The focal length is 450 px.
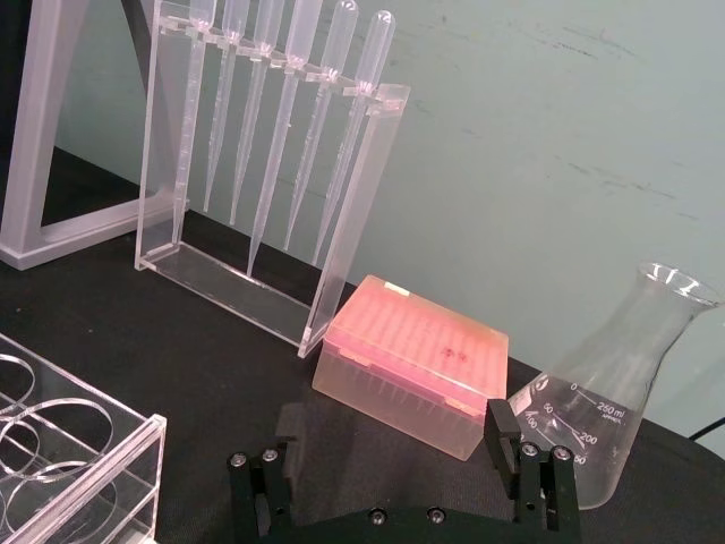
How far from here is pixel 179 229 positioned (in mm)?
356

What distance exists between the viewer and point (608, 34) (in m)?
0.51

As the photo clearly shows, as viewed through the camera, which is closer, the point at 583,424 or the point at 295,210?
the point at 583,424

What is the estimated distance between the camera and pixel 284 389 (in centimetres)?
29.0

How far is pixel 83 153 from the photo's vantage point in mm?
909

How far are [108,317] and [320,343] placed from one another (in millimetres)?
146

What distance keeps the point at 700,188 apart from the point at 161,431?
63.8 cm

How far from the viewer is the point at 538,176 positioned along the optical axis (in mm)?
601

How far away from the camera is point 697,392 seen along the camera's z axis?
636 millimetres

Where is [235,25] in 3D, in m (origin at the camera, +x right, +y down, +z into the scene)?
(-0.078, -0.152, 0.271)

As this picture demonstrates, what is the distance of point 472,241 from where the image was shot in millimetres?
674

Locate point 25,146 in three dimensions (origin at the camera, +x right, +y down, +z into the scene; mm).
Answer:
(-217, -81, 285)

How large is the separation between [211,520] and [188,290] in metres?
0.18

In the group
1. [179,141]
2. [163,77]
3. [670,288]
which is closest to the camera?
[670,288]

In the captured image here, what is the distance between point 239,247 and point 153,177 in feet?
0.39

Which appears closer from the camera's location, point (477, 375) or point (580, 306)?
point (477, 375)

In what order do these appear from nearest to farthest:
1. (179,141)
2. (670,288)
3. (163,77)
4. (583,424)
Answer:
(670,288) < (583,424) < (163,77) < (179,141)

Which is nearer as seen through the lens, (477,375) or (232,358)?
(477,375)

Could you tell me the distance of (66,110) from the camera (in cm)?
87.8

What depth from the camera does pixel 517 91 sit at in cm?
56.8

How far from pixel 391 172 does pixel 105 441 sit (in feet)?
1.79

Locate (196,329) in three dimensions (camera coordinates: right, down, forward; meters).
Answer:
(-0.116, 0.040, 0.312)

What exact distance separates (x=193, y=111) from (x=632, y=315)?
0.30 meters
